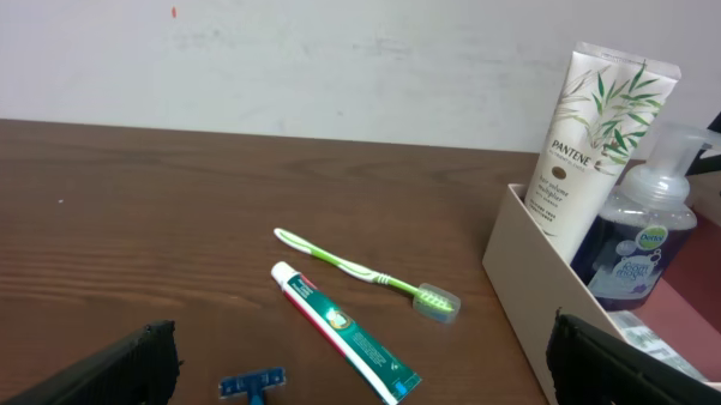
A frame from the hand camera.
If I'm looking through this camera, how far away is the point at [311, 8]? 509 mm.
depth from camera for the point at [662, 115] 626 mm.
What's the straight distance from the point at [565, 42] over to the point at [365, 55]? 286 mm.
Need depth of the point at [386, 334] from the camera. 307 mm.
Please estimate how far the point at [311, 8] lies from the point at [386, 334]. 422 mm.
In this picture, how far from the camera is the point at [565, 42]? 553 mm.
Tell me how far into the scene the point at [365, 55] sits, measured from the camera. 546 mm.
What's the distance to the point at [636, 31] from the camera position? 550 mm.
